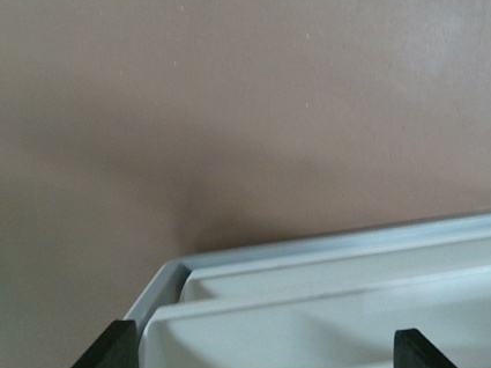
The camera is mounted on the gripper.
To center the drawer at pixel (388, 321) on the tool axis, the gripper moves 5.8 cm to the right and 3.0 cm down.
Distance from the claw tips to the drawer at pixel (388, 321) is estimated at 9.6 cm.
